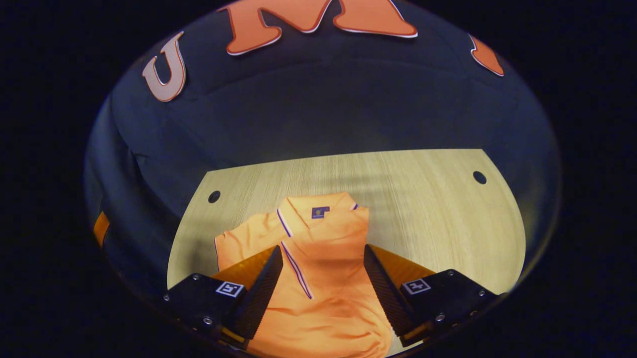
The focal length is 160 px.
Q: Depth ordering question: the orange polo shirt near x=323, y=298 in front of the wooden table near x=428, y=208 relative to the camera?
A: Yes.
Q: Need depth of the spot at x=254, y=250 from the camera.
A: Along the camera's viewing axis, the spot at x=254, y=250 is 31.0 cm out.
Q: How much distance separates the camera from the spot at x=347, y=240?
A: The spot at x=347, y=240 appears at a camera distance of 29.4 cm.
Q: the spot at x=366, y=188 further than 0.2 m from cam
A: Yes.
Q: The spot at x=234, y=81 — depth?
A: In camera coordinates, the spot at x=234, y=81 has a depth of 26.4 cm.
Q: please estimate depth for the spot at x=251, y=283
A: Along the camera's viewing axis, the spot at x=251, y=283 is 7.8 cm out.
